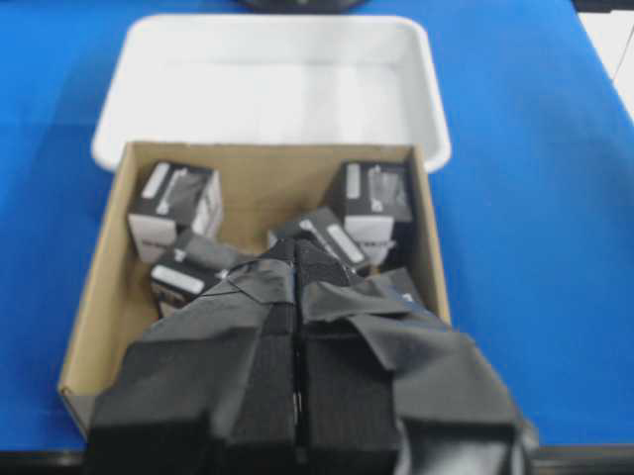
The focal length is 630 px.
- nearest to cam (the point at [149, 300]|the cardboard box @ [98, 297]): cardboard box @ [98, 297]
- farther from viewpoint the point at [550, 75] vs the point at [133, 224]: point at [550, 75]
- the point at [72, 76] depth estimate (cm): 65.2
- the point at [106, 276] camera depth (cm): 41.8
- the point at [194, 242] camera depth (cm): 43.4
